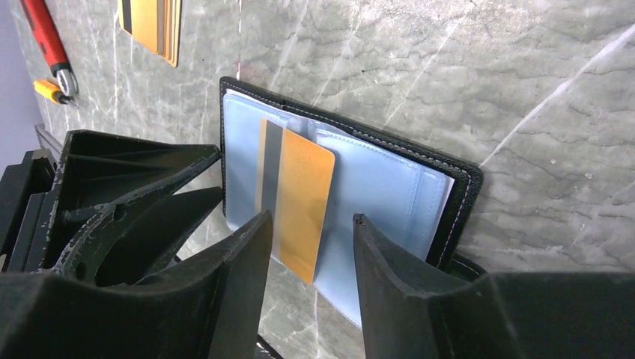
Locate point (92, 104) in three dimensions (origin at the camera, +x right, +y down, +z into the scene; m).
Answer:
(-0.262, -0.084, 0.365)

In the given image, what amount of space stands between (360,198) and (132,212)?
0.367ft

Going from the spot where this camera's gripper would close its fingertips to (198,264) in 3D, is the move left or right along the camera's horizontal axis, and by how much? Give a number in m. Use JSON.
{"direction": "left", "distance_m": 0.027}

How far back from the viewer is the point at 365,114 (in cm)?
14.6

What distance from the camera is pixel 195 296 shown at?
2.53 inches

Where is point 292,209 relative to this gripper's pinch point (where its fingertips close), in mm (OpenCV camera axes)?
(-12, -1, 33)

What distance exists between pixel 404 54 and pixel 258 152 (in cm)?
9.7

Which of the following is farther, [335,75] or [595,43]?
[335,75]

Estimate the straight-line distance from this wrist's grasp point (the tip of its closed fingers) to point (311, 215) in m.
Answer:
0.025

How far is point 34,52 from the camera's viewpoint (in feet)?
1.461

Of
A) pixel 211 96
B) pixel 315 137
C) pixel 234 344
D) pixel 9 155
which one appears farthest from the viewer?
pixel 9 155

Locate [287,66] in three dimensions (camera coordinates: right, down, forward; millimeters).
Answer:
(-19, -57, 167)

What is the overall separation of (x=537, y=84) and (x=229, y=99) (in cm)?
15.2

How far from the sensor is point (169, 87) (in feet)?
0.806

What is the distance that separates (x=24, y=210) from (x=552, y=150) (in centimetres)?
21.3

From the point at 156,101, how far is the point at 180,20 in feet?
0.262

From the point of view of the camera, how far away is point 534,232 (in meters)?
0.117

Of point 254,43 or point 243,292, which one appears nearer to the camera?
point 243,292

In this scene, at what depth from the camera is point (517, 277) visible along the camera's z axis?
33mm

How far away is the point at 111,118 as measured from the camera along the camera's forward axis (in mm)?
341

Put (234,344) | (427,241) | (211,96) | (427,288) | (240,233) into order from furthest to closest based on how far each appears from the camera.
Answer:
(211,96) → (427,241) → (240,233) → (234,344) → (427,288)

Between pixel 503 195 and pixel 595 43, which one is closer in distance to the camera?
pixel 595 43

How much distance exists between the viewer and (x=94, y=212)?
0.143 m

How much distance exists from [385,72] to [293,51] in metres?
0.053

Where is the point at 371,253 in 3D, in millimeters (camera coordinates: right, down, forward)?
(14, 22, 95)

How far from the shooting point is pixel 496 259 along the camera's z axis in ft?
0.422

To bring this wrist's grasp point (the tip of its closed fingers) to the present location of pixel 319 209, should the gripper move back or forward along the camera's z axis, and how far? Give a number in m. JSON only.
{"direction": "forward", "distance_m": 0.020}
